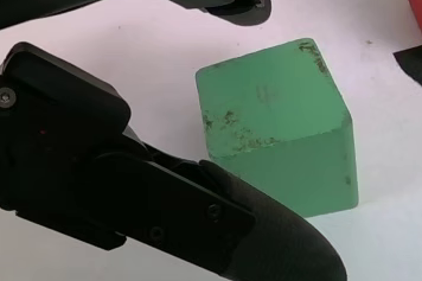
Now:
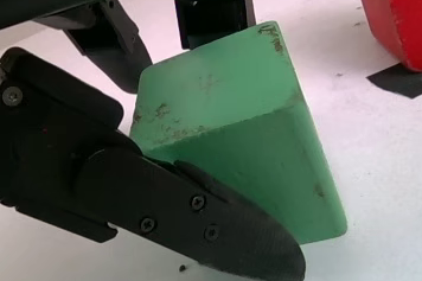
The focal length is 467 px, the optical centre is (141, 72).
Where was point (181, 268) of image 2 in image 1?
hidden
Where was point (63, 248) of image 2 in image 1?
hidden
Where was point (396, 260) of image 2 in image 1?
[382, 252]
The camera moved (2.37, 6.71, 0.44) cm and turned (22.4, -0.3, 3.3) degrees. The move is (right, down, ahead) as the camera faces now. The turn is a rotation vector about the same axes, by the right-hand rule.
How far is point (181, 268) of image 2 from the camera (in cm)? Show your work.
Match in image 1: hidden, so can't triangulate
Estimated depth ≈ 15.4 cm
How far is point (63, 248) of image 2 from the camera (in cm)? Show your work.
Match in image 1: hidden, so can't triangulate
Estimated depth ≈ 18.9 cm
